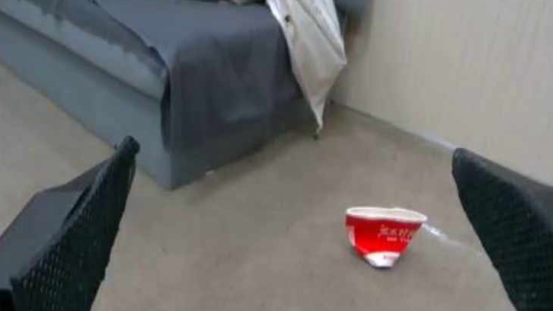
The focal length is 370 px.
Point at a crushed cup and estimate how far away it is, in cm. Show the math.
Location: (384, 235)
Opposite edges: (348, 237), (413, 237)
Size in the image = 413 - 348 = 65 px
Real size ≈ 12.7 cm
Distance from the camera = focal length * real size / size in the image = 370 * 12.7 / 65 = 72.3 cm
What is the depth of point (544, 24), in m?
0.968
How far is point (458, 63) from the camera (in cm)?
111.2
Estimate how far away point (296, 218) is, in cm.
83.8
